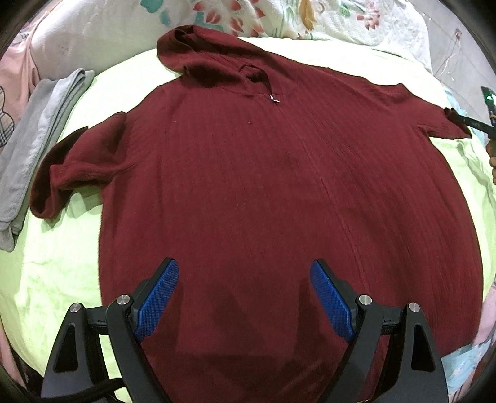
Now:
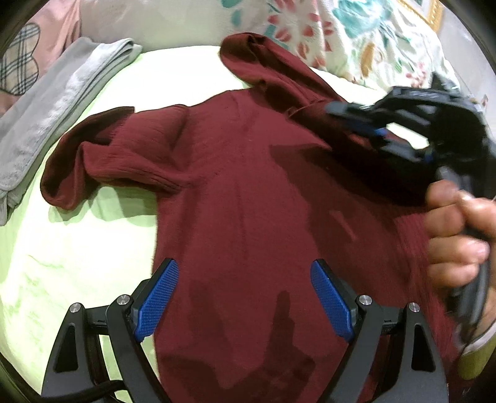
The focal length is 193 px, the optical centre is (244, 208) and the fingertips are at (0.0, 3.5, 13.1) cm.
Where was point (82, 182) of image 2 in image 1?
[57, 195]
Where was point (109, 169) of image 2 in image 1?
[65, 178]
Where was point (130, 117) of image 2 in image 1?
[81, 135]
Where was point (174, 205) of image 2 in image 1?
[110, 192]
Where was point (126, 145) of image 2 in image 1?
[76, 157]
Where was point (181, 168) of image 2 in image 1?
[119, 161]
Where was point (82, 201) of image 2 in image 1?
[61, 209]
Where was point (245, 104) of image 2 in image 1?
[173, 92]
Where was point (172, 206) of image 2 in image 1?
[109, 193]
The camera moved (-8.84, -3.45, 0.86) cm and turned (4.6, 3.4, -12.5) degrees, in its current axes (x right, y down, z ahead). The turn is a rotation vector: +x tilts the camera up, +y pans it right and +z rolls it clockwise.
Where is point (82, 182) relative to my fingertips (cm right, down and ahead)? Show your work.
In image 1: (57, 195)
Lens distortion: too large to triangulate
Estimated depth ≈ 14.9 cm
Right of the camera ≈ -17.1 cm
Down from the camera ≈ -2.7 cm
Offset = (right, down, depth) − fingertips = (-17.1, -2.7, 14.9) − (0.0, 3.5, 13.1) = (-17.1, -6.2, 1.8) cm
Would the fingertips close on that exact spot? no
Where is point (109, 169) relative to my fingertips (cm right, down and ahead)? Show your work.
In image 1: (65, 178)
Lens distortion: too large to triangulate
Estimated depth ≈ 12.7 cm
Right of the camera ≈ -11.0 cm
Down from the camera ≈ -3.2 cm
Offset = (right, down, depth) − fingertips = (-11.0, -3.2, 12.7) − (0.0, 3.5, 13.1) = (-11.0, -6.7, -0.4) cm
Would the fingertips close on that exact spot? no
